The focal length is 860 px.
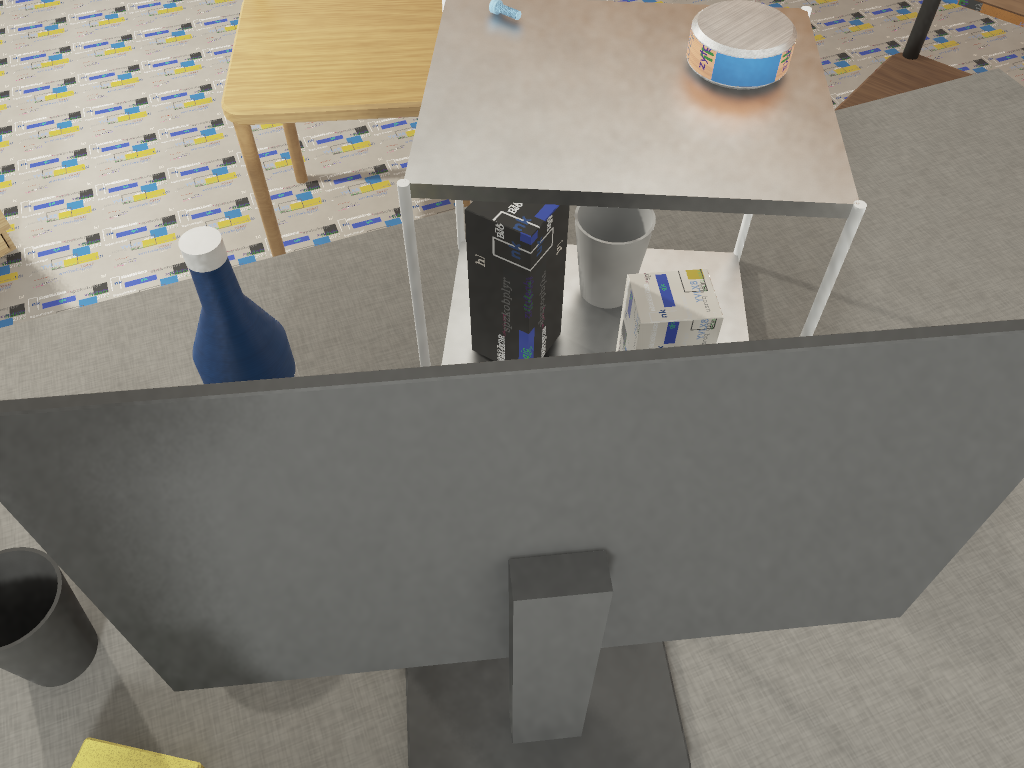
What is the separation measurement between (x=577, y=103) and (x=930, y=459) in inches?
15.60

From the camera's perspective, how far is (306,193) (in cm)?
203.8

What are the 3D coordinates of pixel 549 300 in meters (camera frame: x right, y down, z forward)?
(0.038, -0.084, 0.860)

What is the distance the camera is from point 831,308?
0.98 m

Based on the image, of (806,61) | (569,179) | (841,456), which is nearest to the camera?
(841,456)

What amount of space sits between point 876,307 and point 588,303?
33.2 centimetres

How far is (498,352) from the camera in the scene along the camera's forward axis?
35.43 inches

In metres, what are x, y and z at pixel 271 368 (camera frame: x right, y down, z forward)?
(-0.193, -0.012, 0.688)

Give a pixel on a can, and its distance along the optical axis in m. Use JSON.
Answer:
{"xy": [741, 44], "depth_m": 0.680}

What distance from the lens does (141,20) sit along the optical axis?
8.261 ft

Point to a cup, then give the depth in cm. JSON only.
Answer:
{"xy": [59, 631], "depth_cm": 66.1}

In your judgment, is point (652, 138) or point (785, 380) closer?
point (785, 380)

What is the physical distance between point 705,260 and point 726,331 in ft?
0.37

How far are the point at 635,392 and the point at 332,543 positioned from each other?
18.4cm

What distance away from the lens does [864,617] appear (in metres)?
0.61

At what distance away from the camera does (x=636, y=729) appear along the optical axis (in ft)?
2.25

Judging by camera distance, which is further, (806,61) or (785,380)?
(806,61)

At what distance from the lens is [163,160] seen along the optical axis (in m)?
2.11

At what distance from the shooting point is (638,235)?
0.94 meters
